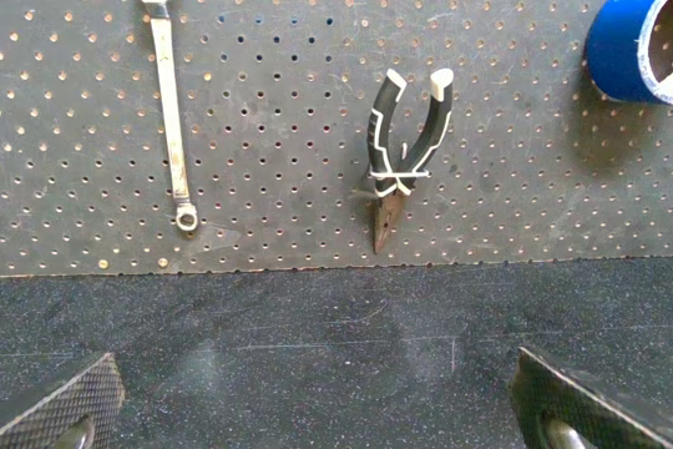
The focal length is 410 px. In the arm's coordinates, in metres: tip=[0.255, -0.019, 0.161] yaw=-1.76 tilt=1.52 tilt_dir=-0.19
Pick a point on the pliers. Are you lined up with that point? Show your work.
Pliers: pixel (395, 176)
Where the gripper would land if lowered vertically: below the picture
Offset right in the picture ≈ 0.056 m
Offset up in the picture ≈ 0.224 m
Picture right, in the arm's axes = (cos(yaw), sin(yaw)) = (cos(-1.76), sin(-1.76)) = (-0.188, -0.982)
Picture up, in the arm's axes = (-sin(yaw), cos(yaw)) = (0.982, -0.188)
Move = offset right · picture right + offset up · picture up = 0.056 · (-0.188, -0.982) + 0.224 · (0.982, -0.188) = (0.209, -0.097) m
New position = tip + move = (0.255, -0.019) + (0.209, -0.097) = (0.464, -0.116) m
Distance to move = √(0.209² + (-0.097)²) = 0.230 m
Lined up (within 0.02 m)? 0.230 ≥ 0.02, so no
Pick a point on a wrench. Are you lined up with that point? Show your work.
Wrench: pixel (187, 218)
Where the gripper would land if lowered vertically: below the picture
Offset right in the picture ≈ -0.114 m
Offset up in the picture ≈ 0.233 m
Picture right, in the arm's axes = (cos(yaw), sin(yaw)) = (cos(-1.76), sin(-1.76)) = (-0.188, -0.982)
Picture up, in the arm's axes = (-sin(yaw), cos(yaw)) = (0.982, -0.188)
Move = offset right · picture right + offset up · picture up = -0.114 · (-0.188, -0.982) + 0.233 · (0.982, -0.188) = (0.250, 0.068) m
New position = tip + move = (0.255, -0.019) + (0.250, 0.068) = (0.505, 0.049) m
Distance to move = √(0.250² + 0.068²) = 0.259 m
Lined up (within 0.02 m)? 0.259 ≥ 0.02, so no
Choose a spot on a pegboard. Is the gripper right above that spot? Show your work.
Pegboard: pixel (570, 178)
Where the gripper would land if lowered vertically: below the picture
Offset right in the picture ≈ 0.223 m
Offset up in the picture ≈ 0.285 m
Picture right, in the arm's axes = (cos(yaw), sin(yaw)) = (cos(-1.76), sin(-1.76)) = (-0.188, -0.982)
Picture up, in the arm's axes = (-sin(yaw), cos(yaw)) = (0.982, -0.188)
Move = offset right · picture right + offset up · picture up = 0.223 · (-0.188, -0.982) + 0.285 · (0.982, -0.188) = (0.238, -0.273) m
New position = tip + move = (0.255, -0.019) + (0.238, -0.273) = (0.493, -0.292) m
Distance to move = √(0.238² + (-0.273)²) = 0.362 m
Lined up (within 0.02 m)? 0.362 ≥ 0.02, so no
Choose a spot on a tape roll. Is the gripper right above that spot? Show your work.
Tape roll: pixel (639, 70)
Where the gripper would land if lowered vertically: below the picture
Offset right in the picture ≈ 0.216 m
Offset up in the picture ≈ 0.245 m
Picture right, in the arm's axes = (cos(yaw), sin(yaw)) = (cos(-1.76), sin(-1.76)) = (-0.188, -0.982)
Picture up, in the arm's axes = (-sin(yaw), cos(yaw)) = (0.982, -0.188)
Move = offset right · picture right + offset up · picture up = 0.216 · (-0.188, -0.982) + 0.245 · (0.982, -0.188) = (0.200, -0.258) m
New position = tip + move = (0.255, -0.019) + (0.200, -0.258) = (0.455, -0.277) m
Distance to move = √(0.200² + (-0.258)²) = 0.326 m
Lined up (within 0.02 m)? 0.326 ≥ 0.02, so no
